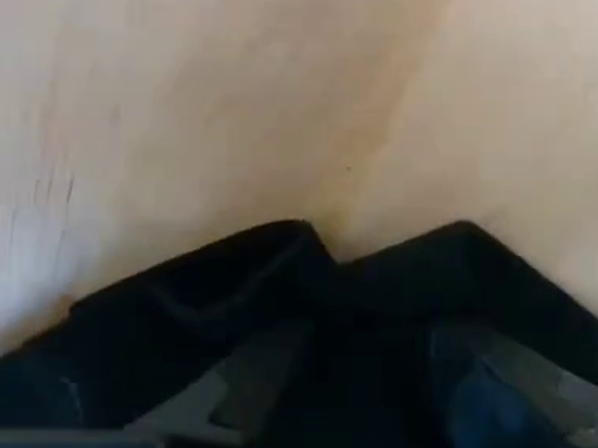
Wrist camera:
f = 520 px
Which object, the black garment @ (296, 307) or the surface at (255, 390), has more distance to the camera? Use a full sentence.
From the camera's viewpoint, the farther of the black garment @ (296, 307) and the surface at (255, 390) is the black garment @ (296, 307).
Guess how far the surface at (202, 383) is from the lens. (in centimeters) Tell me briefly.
The depth of the surface at (202, 383) is 7.0 centimeters.
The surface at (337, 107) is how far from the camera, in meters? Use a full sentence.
In this image, the depth of the surface at (337, 107) is roughly 0.093 meters.
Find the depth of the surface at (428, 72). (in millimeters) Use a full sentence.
The surface at (428, 72) has a depth from the camera of 88 millimeters.
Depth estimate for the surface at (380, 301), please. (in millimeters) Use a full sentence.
The distance between the lens and the surface at (380, 301) is 96 millimeters.
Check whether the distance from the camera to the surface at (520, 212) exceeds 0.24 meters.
no
